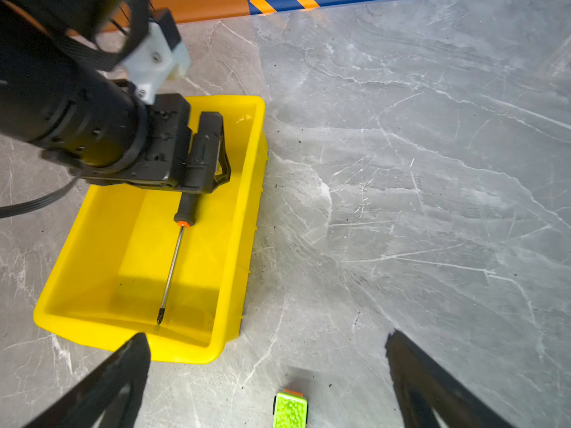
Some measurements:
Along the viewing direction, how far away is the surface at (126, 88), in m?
0.158 m
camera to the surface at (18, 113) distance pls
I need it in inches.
4.2 in
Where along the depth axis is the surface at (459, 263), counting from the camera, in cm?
25.8 cm
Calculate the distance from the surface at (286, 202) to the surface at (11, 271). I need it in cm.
43.1 cm
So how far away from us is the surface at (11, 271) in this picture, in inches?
13.3 in
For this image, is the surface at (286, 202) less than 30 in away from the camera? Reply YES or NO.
YES
